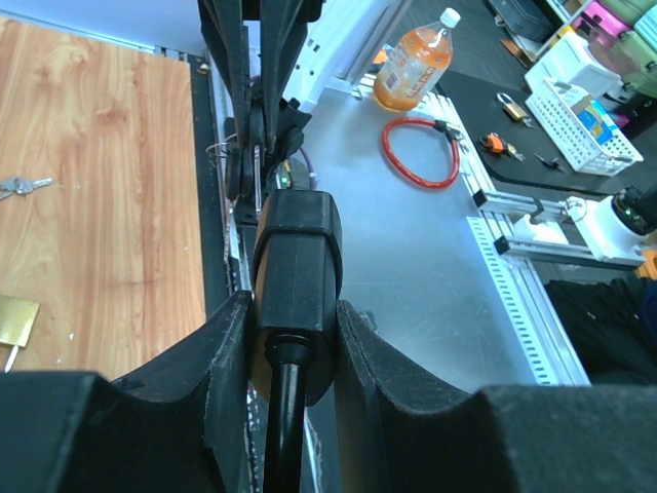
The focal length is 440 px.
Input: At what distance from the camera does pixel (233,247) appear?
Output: 22.4 inches
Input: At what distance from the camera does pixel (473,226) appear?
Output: 33.1 inches
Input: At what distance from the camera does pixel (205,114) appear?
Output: 27.2 inches
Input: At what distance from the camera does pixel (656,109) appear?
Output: 150.0 inches
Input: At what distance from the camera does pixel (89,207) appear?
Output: 19.7 inches
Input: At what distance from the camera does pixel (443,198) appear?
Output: 33.3 inches
